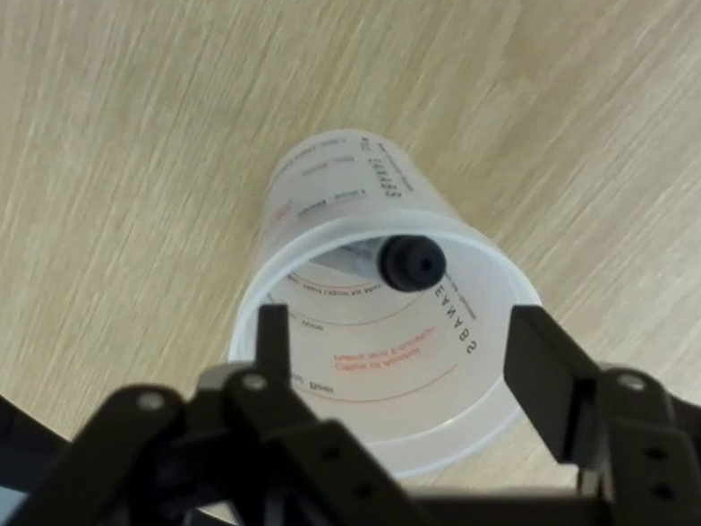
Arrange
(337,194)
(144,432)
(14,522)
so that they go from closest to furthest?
1. (14,522)
2. (144,432)
3. (337,194)

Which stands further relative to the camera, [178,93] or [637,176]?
[637,176]

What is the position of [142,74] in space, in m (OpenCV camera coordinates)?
(-0.078, -0.071, 0.241)

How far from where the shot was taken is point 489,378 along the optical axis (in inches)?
8.35

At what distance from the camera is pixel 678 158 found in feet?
0.958

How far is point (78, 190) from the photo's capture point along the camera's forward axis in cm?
25.9

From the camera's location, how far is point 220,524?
4.229 ft

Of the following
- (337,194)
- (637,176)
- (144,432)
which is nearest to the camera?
(144,432)

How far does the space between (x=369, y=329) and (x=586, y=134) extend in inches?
4.80

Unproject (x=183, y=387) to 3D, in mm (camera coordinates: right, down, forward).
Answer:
(-82, 61, 315)

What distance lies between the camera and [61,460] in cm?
9.5

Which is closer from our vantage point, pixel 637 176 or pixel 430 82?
pixel 430 82

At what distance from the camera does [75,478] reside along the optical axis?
3.59 inches

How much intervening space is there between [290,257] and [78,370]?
18.0cm

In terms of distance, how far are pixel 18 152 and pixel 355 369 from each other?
156 mm

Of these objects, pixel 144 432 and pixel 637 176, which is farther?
pixel 637 176

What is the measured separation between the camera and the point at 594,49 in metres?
0.263

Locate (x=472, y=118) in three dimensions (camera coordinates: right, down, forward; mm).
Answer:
(48, -58, 270)

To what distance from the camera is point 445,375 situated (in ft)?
0.723

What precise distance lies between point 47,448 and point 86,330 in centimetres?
109.0

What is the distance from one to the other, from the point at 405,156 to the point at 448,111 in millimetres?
29

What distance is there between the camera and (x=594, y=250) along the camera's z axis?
1.017 ft

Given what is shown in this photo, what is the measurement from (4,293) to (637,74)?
0.911 feet
